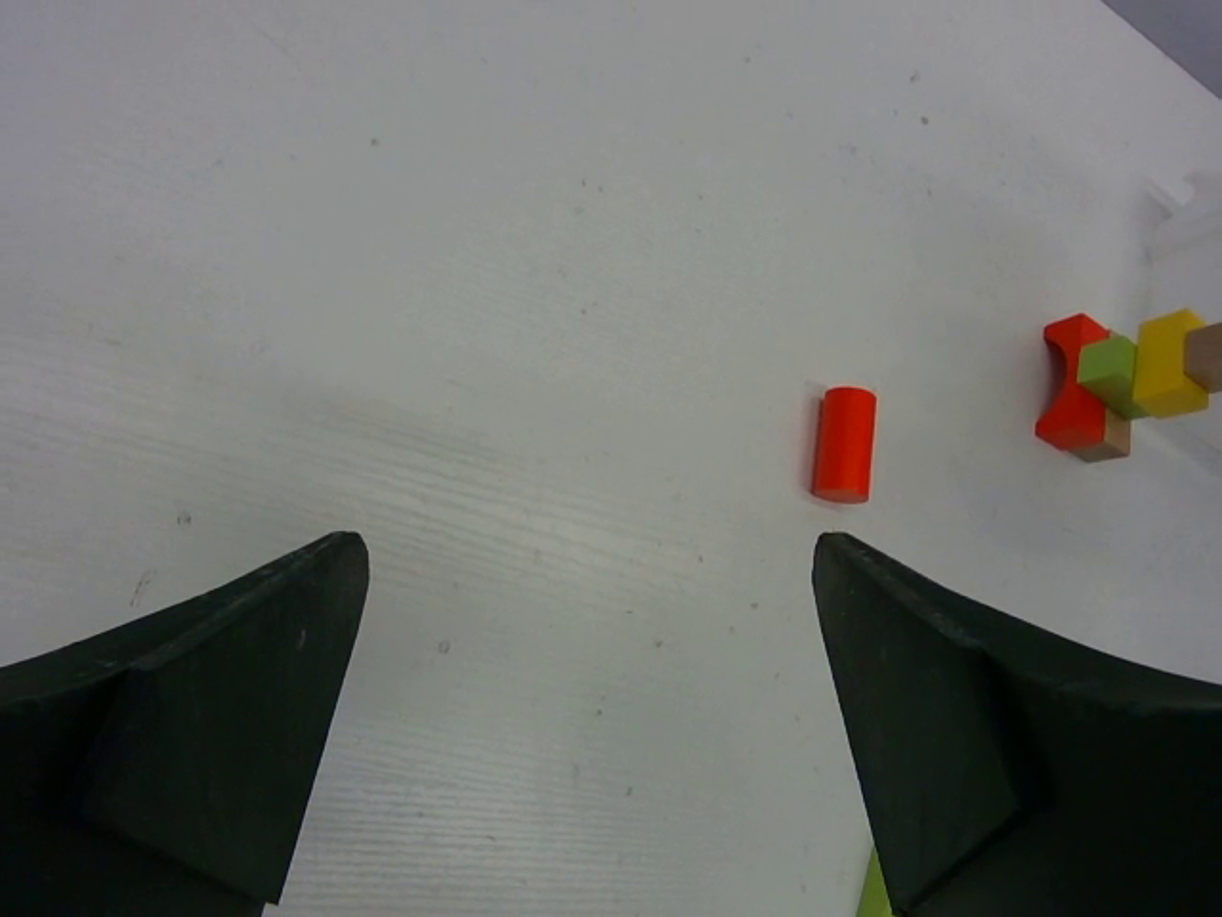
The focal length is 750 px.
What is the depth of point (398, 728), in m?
0.25
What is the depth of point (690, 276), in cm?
33.5
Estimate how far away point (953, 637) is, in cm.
9.0
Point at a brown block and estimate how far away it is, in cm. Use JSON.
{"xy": [1117, 430], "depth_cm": 42.7}
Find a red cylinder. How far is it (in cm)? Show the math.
Pixel: (846, 419)
Edge pixels: (839, 501), (850, 387)
Apparent span = √((850 - 839)² + (501 - 387)²) = 115 px
Real span ≈ 5.4 cm
Depth = focal length · real span / apparent span = 750 · 5.4 / 115 = 35.2 cm
